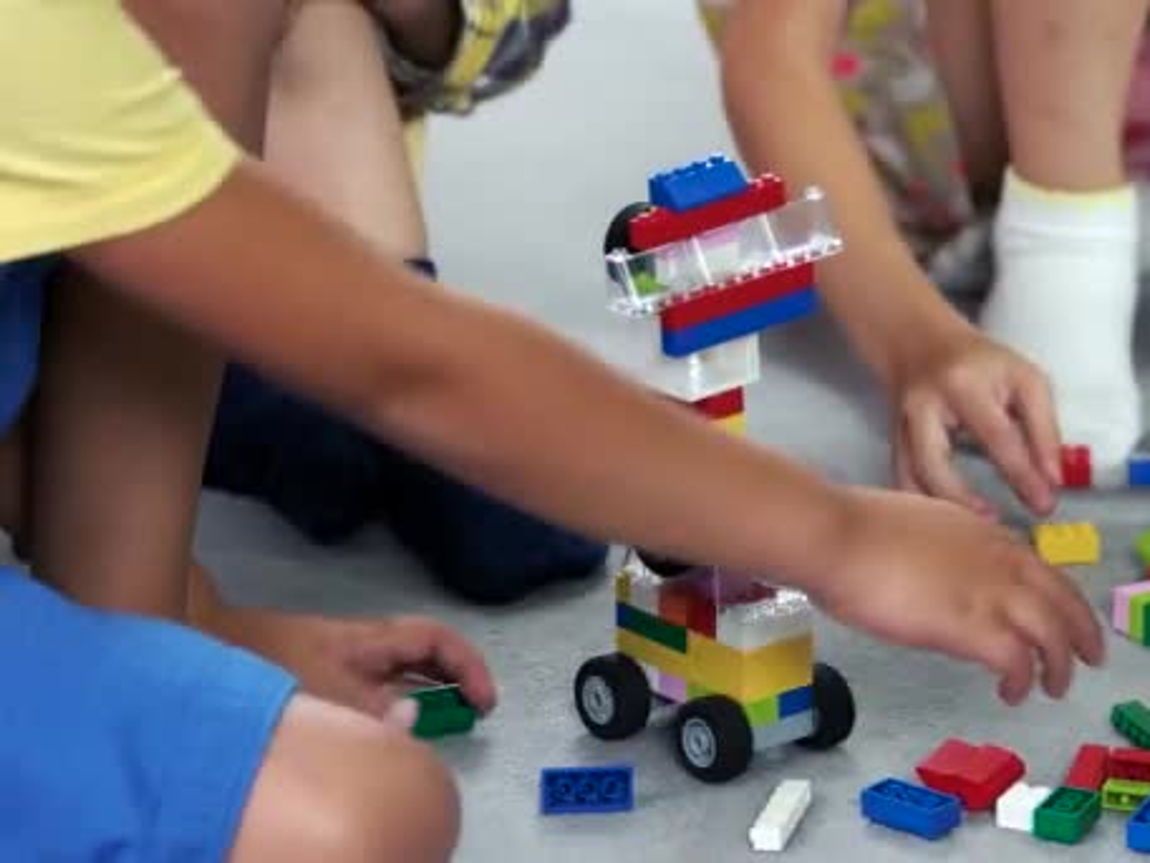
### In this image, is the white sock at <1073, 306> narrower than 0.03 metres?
No

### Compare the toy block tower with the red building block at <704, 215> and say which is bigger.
toy block tower

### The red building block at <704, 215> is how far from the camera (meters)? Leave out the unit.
1.29

